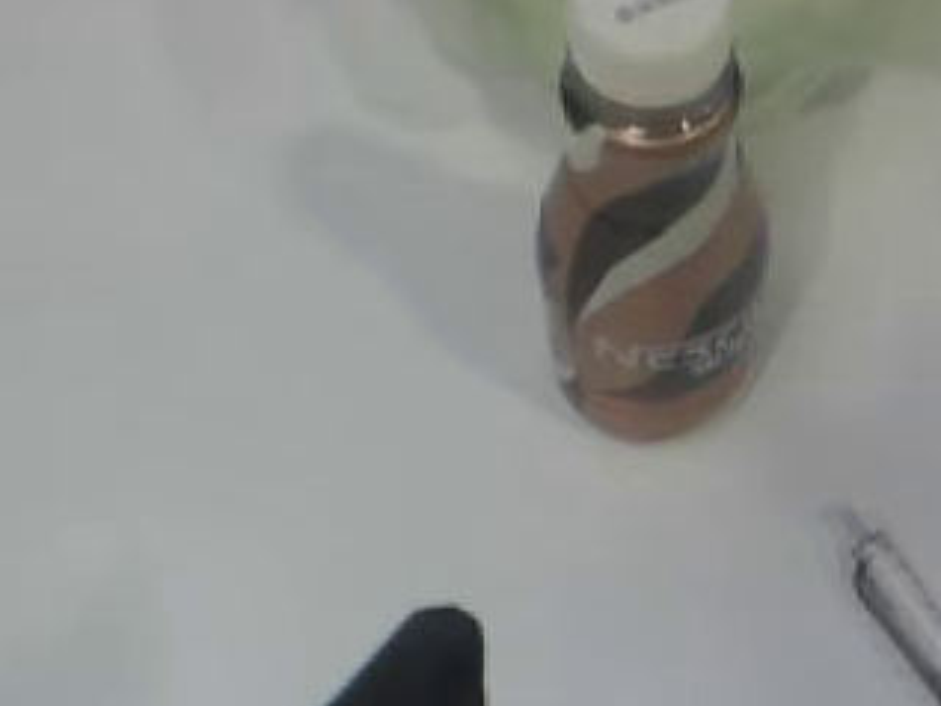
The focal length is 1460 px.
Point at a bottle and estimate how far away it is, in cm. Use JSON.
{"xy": [657, 247], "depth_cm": 31.9}
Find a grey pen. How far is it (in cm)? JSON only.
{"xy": [880, 573], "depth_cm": 38.5}
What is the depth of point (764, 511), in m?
0.400
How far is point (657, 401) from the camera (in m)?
0.376
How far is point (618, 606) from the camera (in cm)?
38.7
